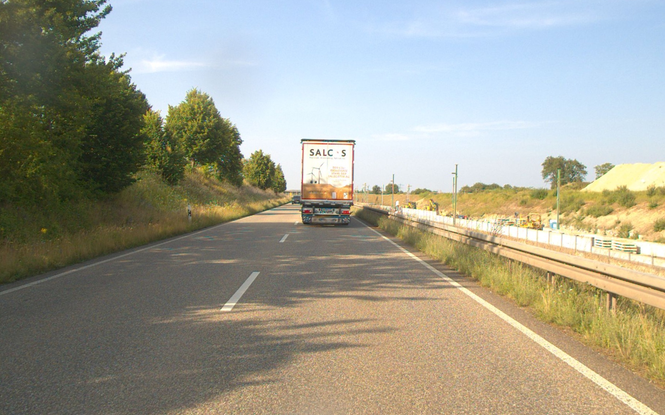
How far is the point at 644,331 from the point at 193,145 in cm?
5542

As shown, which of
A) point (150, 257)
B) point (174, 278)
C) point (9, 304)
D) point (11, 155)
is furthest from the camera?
point (11, 155)

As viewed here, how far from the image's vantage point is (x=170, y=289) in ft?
33.3

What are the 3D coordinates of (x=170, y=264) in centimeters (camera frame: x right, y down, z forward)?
(-357, 119, 1386)

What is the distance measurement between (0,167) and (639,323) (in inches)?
855

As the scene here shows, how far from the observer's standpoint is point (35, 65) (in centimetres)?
1783

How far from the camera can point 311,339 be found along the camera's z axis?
22.1 ft

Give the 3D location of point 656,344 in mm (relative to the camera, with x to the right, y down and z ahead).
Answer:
(3092, 1245, 5984)

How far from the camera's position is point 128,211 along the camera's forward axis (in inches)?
1166

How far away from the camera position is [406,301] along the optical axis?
9120 millimetres

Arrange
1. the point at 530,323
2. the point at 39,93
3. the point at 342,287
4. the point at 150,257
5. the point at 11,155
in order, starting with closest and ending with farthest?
the point at 530,323
the point at 342,287
the point at 150,257
the point at 39,93
the point at 11,155

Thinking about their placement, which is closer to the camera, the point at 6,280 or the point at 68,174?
the point at 6,280

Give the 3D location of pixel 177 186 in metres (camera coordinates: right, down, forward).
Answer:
(-10.80, -1.38, 43.92)

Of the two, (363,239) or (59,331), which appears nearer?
(59,331)

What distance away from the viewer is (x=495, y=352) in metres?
6.28

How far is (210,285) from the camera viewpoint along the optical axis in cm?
1069

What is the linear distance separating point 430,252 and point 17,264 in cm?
997

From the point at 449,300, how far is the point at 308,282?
2.75m

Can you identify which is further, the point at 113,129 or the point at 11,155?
the point at 113,129

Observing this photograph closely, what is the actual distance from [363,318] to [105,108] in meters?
22.0

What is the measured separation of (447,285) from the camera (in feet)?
35.8

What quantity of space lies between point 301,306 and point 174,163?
3915cm

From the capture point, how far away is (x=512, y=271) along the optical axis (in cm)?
1084
